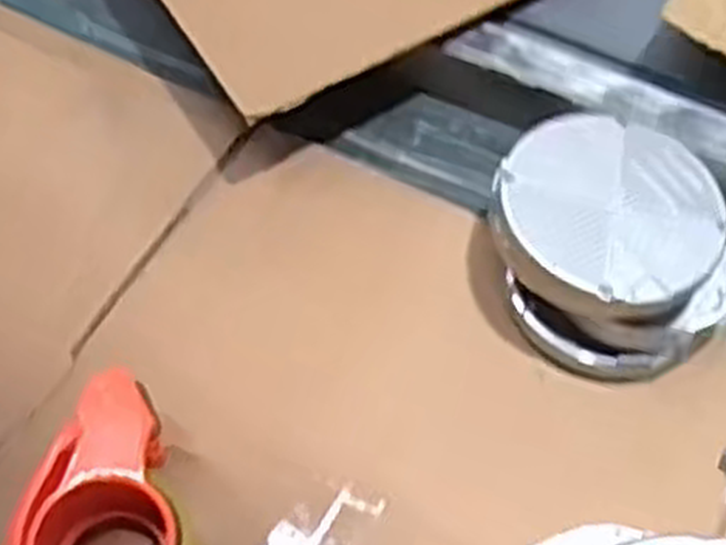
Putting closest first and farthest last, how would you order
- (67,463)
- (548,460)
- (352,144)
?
(67,463), (548,460), (352,144)

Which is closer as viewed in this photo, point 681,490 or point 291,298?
point 681,490

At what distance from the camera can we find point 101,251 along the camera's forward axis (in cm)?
75.3

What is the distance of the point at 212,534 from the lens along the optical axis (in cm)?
64.7

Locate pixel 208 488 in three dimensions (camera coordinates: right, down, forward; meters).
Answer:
(-0.090, 0.126, 0.666)

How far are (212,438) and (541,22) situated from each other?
0.36m

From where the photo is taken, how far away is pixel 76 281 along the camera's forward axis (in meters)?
0.74

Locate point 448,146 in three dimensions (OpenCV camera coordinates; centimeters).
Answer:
(6.0, -8.8, 78.8)

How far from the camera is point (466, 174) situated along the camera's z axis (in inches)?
30.33

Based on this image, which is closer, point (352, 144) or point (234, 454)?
point (234, 454)

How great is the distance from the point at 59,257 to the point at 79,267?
16 mm

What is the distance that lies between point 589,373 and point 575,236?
9.6cm

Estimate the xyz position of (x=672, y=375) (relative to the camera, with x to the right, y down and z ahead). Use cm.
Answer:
(19.1, 6.4, 69.4)

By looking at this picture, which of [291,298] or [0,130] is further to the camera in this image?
[0,130]

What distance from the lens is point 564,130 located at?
70.2cm

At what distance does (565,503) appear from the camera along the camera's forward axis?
26.45 inches

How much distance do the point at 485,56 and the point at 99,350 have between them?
320 millimetres

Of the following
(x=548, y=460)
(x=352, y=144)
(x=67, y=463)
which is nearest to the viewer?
(x=67, y=463)

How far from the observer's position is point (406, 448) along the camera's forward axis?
2.262ft

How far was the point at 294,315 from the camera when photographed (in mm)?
725

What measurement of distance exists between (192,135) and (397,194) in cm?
15.6

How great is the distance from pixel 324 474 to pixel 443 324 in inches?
4.75

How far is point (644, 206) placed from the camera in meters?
0.67
